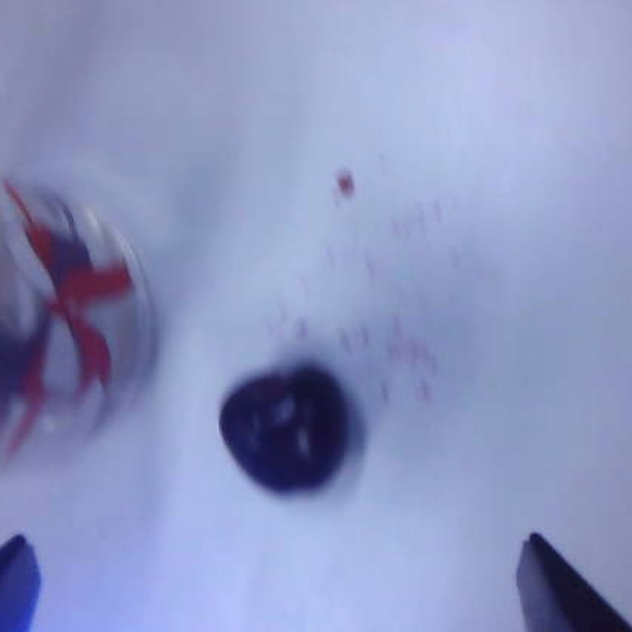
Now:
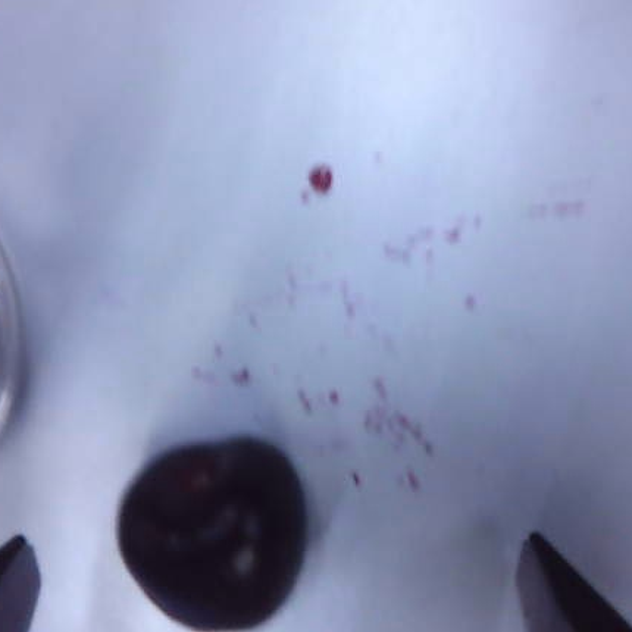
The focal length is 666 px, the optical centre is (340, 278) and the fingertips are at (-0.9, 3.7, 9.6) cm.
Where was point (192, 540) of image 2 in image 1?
[269, 424]
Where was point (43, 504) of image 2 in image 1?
[171, 428]
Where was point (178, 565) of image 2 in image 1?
[260, 440]
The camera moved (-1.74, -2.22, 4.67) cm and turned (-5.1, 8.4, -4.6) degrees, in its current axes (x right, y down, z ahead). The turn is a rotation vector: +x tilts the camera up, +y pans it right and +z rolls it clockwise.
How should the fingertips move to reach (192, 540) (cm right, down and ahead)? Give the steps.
Match in image 1: (269, 424)
Lens distortion: small
Without the rotation = (269, 424) rotated by (5.1, -8.4, 4.6) degrees = (160, 356)
Disparity in y = 356 - 540 = -184 px
Pixels from centre = 356 - 278 = 78 px
Depth = (focal length * move down - pixels from centre * move ahead) / disparity = (666 * (-2.22) - 78 * 4.67) / (-184) = (-1478.52 - 364.26) / (-184) = -1842.78 / (-184) = 10.0 cm
Right of the camera = (x - centre x) * depth / focal length = (192 - 340) * 10.0 / 666 = -2.2 cm
Down from the camera = (y - centre y) * depth / focal length = (540 - 278) * 10.0 / 666 = 3.9 cm
Offset = (right, down, depth) - fingertips = (-2.2, 3.9, 10.0) - (-0.9, 3.7, 9.6) = (-1.3, 0.2, 0.4) cm
Is that point where the fingertips would close? yes
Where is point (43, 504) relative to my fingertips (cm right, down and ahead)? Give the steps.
Match in image 1: (171, 428)
Lens distortion: small
Without the rotation = (171, 428) rotated by (5.1, -8.4, 4.6) degrees = (56, 354)
Disparity in y = 354 - 504 = -150 px
Pixels from centre = 354 - 278 = 76 px
Depth = (focal length * move down - pixels from centre * move ahead) / disparity = (666 * (-2.22) - 76 * 4.67) / (-150) = (-1478.52 - 354.92) / (-150) = -1833.44 / (-150) = 12.2 cm
Right of the camera = (x - centre x) * depth / focal length = (43 - 340) * 12.2 / 666 = -5.4 cm
Down from the camera = (y - centre y) * depth / focal length = (504 - 278) * 12.2 / 666 = 4.1 cm
Offset = (right, down, depth) - fingertips = (-5.4, 4.1, 12.2) - (-0.9, 3.7, 9.6) = (-4.5, 0.4, 2.6) cm
Is that point where the fingertips would close? no
